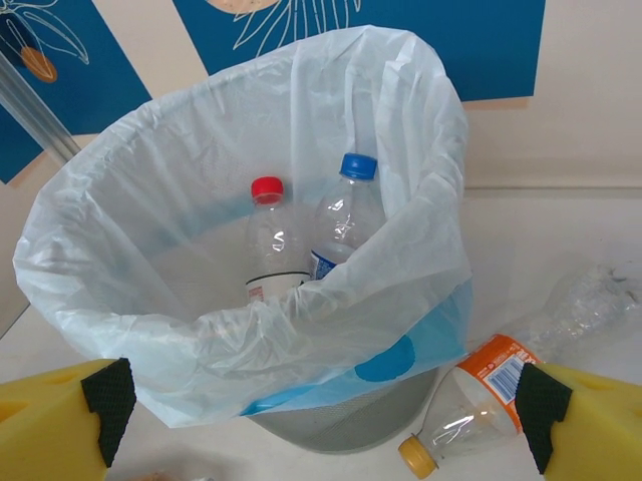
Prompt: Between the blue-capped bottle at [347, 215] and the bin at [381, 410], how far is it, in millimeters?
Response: 163 mm

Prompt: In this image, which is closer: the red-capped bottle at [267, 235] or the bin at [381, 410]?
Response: the bin

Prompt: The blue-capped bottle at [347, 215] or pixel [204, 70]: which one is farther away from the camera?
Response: pixel [204, 70]

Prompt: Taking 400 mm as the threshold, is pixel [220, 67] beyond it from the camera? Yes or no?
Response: yes

